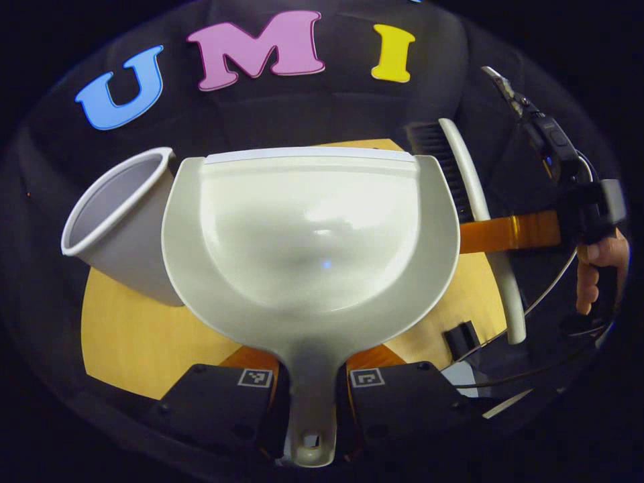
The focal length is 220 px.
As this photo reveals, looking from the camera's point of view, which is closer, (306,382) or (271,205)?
(306,382)

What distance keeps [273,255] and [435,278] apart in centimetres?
11.9

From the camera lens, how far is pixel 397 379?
74 millimetres

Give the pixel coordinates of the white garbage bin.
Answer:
(115, 219)

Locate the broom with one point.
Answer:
(475, 200)

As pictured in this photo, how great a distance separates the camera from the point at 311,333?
0.430 feet

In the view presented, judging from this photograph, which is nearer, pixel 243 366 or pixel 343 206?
pixel 243 366

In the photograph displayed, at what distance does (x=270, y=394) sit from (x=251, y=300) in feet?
0.29

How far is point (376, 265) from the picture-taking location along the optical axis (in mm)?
159

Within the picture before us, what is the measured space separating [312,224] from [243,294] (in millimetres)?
80

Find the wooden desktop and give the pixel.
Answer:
(142, 335)

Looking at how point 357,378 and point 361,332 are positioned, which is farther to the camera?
point 361,332

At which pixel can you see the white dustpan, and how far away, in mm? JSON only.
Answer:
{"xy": [310, 234], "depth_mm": 160}

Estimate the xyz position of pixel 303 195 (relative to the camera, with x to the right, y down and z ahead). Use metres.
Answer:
(-0.014, -0.040, 0.159)

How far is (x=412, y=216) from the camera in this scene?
0.16m

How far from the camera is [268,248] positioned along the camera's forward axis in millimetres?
158

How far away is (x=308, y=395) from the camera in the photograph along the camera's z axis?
88 millimetres

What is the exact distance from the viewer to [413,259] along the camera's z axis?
155 millimetres

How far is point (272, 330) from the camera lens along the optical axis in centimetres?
12.9

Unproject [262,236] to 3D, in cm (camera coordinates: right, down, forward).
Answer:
(-4.5, -0.4, 15.8)

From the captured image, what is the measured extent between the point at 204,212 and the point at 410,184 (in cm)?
17.3
